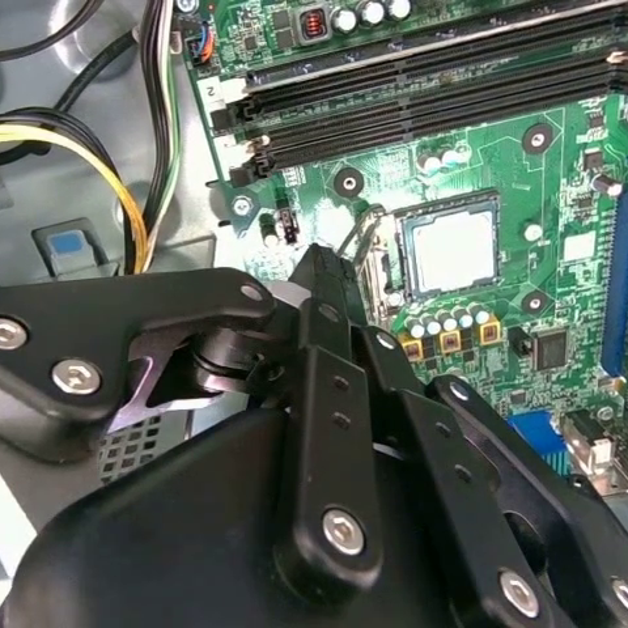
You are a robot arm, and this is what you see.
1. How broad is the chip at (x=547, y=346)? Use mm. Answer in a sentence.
The chip at (x=547, y=346) measures 17 millimeters across.
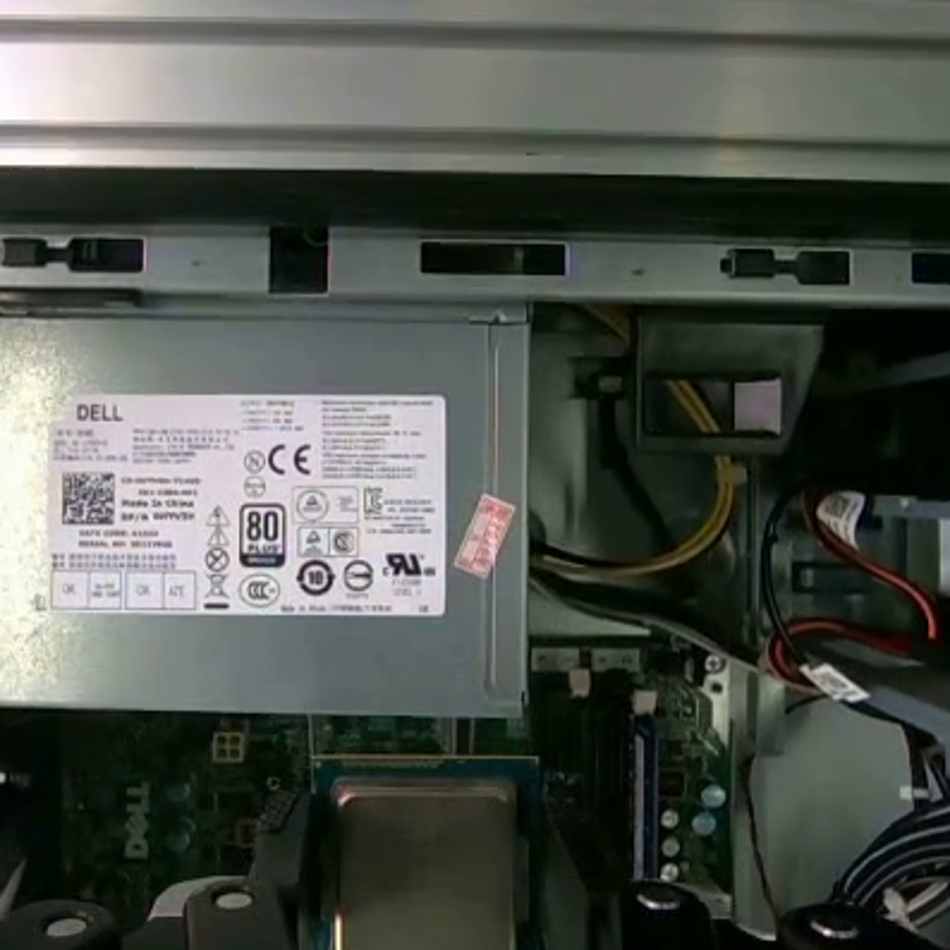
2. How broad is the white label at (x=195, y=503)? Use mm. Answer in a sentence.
The white label at (x=195, y=503) measures 43 millimeters across.
